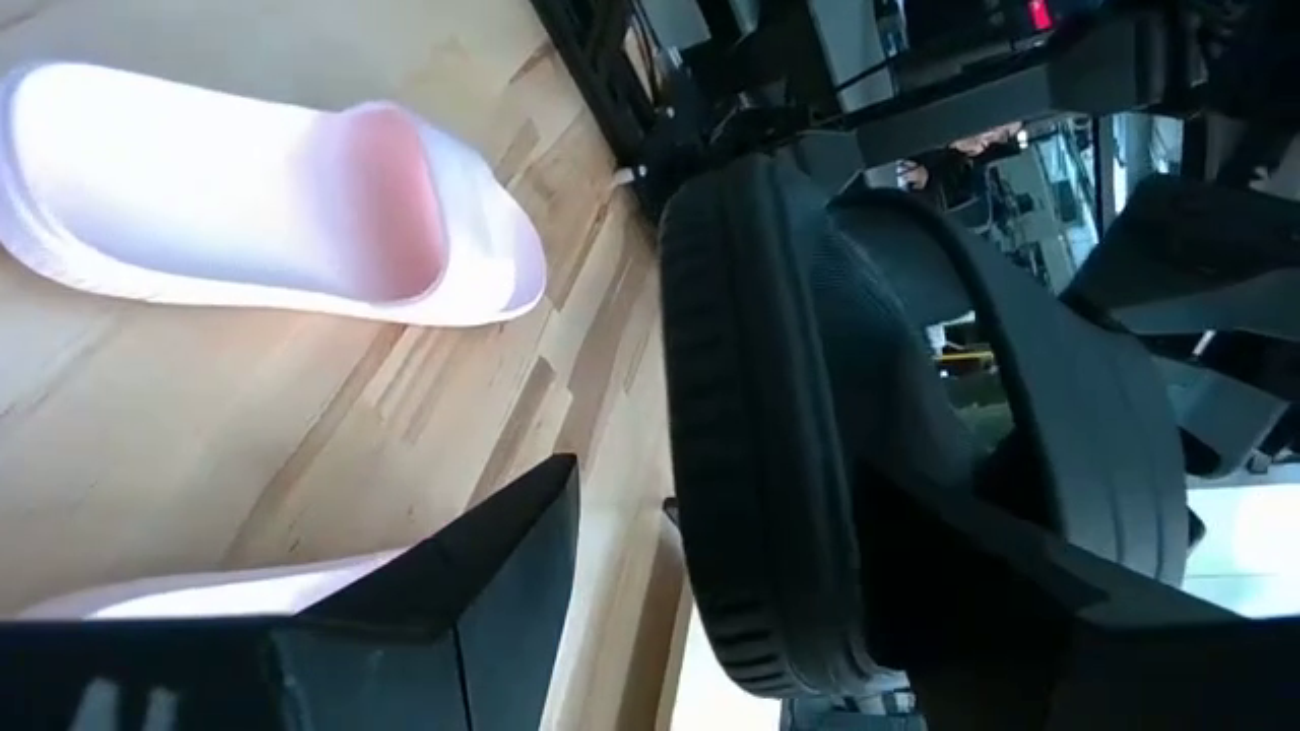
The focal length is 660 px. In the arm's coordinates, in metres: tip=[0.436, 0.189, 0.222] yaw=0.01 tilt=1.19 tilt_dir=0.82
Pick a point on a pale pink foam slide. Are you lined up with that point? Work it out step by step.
Pale pink foam slide: at (196, 195)
Spot straight below the gripper: (97, 550)
Error right in the picture ≈ -0.011 m (measured parallel to the ground, though from here the point appears right of the landing spot)
Error up in the picture ≈ 0.128 m
Picture right, in the arm's axes = (cos(yaw), sin(yaw)) = (cos(0.01), sin(0.01)) = (1.000, 0.010)
Picture up, in the arm's axes = (-sin(yaw), cos(yaw)) = (-0.010, 1.000)
Move = error right * picture right + error up * picture up = -0.011 * (1.000, 0.010) + 0.128 * (-0.010, 1.000) = (-0.012, 0.128) m
New position = tip + move = (0.436, 0.189) + (-0.012, 0.128) = (0.424, 0.317) m
Distance to move = sqrt((-0.012)^2 + 0.128^2) = 0.129 m
Lined up (within 0.02 m)? 0.129 >= 0.02, so no
